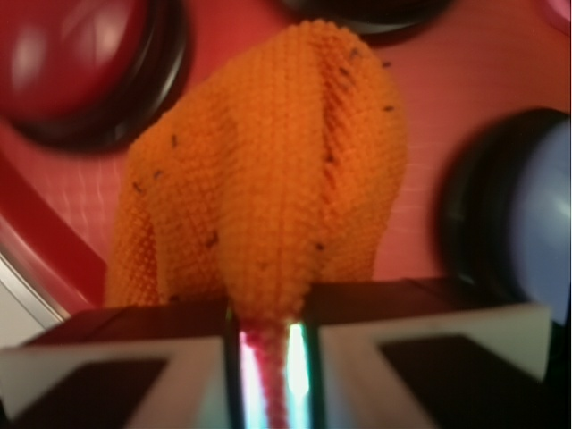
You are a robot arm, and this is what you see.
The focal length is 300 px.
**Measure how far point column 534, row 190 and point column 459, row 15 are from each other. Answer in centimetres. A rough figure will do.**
8 centimetres

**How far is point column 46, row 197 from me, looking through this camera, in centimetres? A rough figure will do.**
12 centimetres

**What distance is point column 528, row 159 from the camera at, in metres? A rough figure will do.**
0.07 metres

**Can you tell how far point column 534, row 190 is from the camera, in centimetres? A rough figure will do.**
7 centimetres

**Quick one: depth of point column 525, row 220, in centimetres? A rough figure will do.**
7 centimetres

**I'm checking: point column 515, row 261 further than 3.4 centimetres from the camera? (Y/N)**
Y

